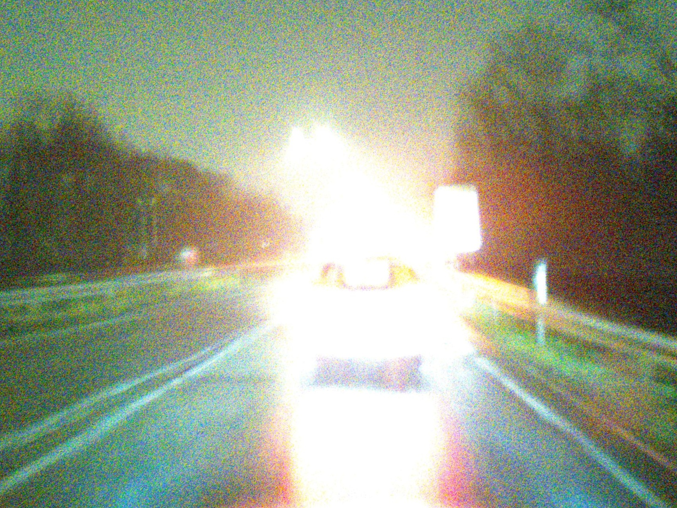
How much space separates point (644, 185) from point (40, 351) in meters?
13.7

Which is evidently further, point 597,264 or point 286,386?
point 597,264

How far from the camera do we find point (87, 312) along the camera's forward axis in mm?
17070

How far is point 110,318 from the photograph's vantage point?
54.4ft

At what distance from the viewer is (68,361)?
9.91m

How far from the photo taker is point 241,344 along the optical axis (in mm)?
11465

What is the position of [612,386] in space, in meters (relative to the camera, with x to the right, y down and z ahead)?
(3.11, 1.43, 7.87)

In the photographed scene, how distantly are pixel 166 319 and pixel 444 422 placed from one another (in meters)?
10.4

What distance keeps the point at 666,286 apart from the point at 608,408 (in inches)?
304

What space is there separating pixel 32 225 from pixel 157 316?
28037 millimetres

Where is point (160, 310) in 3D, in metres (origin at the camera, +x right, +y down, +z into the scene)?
(-4.70, 1.42, 18.09)

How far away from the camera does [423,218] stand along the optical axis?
132 feet

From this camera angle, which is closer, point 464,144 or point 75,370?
point 75,370

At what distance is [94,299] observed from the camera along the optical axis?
17.8 m

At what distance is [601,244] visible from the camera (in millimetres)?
17434

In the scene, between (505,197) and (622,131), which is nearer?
(622,131)

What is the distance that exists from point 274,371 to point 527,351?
422cm

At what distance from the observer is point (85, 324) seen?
49.6 feet

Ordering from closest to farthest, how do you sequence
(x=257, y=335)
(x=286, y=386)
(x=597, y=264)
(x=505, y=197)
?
(x=286, y=386), (x=257, y=335), (x=597, y=264), (x=505, y=197)

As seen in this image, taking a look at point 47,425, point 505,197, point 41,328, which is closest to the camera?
point 47,425

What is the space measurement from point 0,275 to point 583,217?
3298cm

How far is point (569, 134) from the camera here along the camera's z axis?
2158cm

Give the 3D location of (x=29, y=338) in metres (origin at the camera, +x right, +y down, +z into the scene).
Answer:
(-5.66, 1.47, 12.55)
